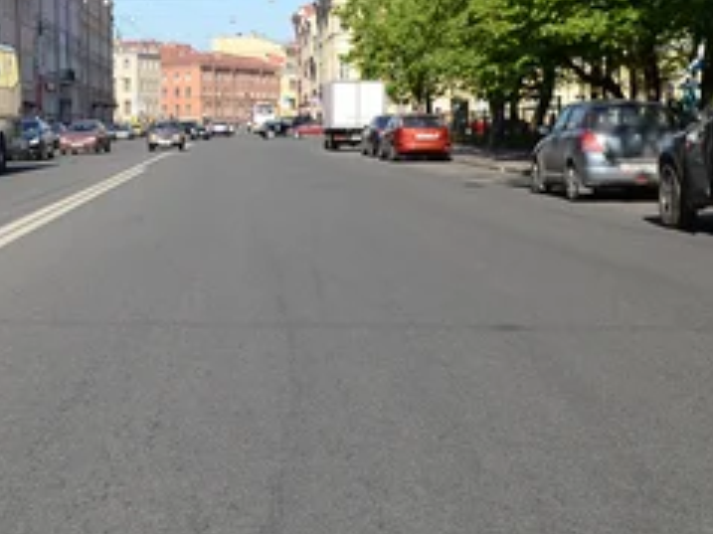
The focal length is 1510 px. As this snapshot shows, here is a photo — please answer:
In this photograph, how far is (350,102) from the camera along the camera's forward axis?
69203 mm

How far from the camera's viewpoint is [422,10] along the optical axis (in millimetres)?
50916

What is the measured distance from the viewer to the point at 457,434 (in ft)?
19.9

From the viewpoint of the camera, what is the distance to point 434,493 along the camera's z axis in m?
5.14

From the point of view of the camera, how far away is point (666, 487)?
5254 mm

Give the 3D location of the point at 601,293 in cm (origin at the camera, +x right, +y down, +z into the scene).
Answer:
(169, 18, 1081)

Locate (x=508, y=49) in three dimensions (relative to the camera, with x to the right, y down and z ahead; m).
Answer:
(3.75, -5.41, 37.60)

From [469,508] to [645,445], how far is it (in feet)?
3.87

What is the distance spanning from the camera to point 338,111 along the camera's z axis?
69.7 meters

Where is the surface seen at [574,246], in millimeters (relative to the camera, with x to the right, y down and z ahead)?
(2098, -217, 14953)

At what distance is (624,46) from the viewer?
38087 mm

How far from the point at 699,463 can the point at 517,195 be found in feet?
65.7

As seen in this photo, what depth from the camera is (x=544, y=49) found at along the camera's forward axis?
3756cm

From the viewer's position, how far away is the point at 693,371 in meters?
7.58
